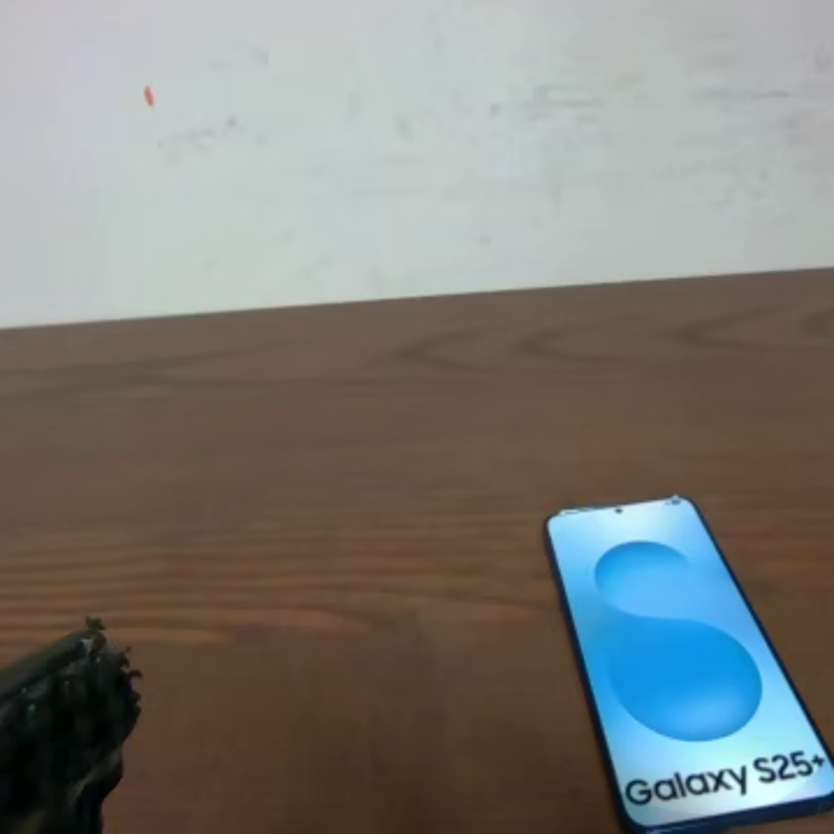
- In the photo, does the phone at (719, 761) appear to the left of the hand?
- No.
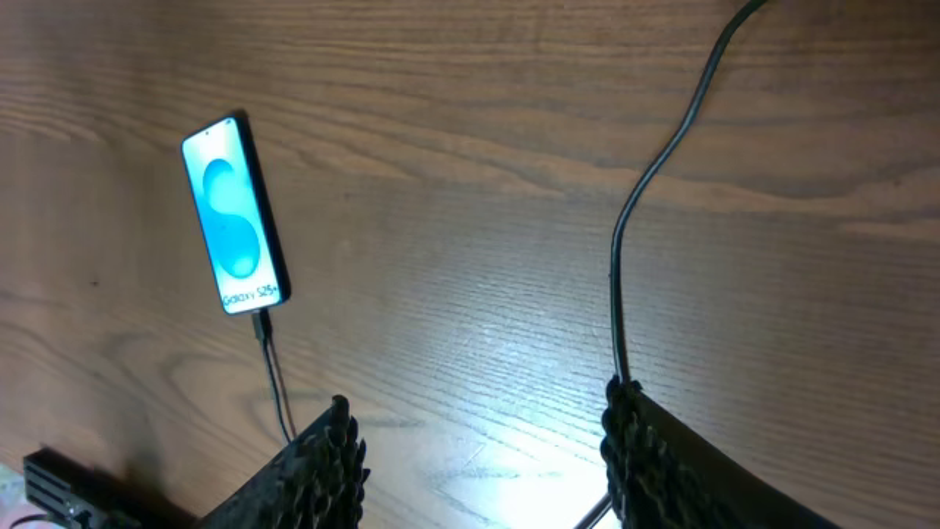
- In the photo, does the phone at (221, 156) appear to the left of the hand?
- Yes.
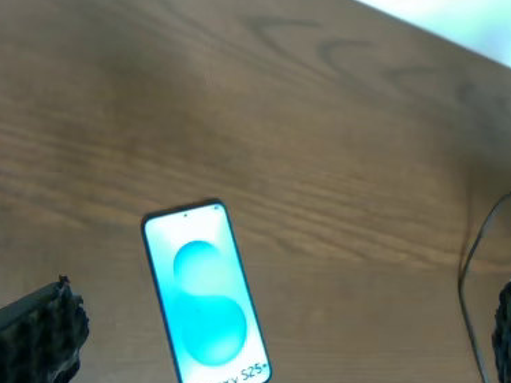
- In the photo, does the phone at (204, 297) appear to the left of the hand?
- Yes.
